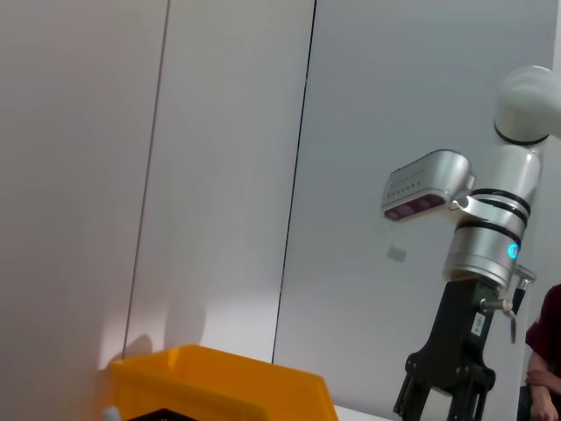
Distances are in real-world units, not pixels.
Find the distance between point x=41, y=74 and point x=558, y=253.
2107 mm.
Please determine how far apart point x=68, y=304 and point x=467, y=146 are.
640 mm.
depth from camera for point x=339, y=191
935 mm.
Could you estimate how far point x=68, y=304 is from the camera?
517 mm.
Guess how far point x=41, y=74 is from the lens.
465 mm.
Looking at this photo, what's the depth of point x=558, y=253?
2096 mm.
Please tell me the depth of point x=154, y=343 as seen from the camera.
641 mm.
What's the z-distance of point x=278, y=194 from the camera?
913 mm.
